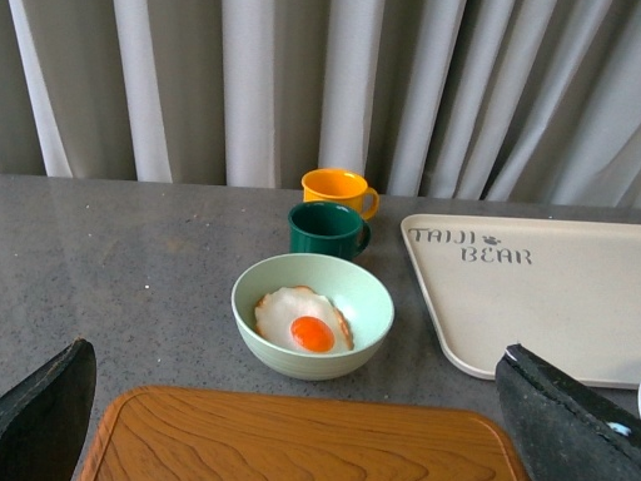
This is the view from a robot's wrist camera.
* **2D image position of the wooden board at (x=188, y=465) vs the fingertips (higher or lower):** Lower.
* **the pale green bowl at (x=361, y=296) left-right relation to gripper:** Right.
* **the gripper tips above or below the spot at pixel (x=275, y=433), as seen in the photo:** Above.
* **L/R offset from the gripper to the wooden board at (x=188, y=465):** Left by 0.047 metres.
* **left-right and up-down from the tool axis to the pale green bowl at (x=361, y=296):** Right by 0.091 metres / down by 0.182 metres.
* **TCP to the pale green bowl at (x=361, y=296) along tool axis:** 0.281 metres.
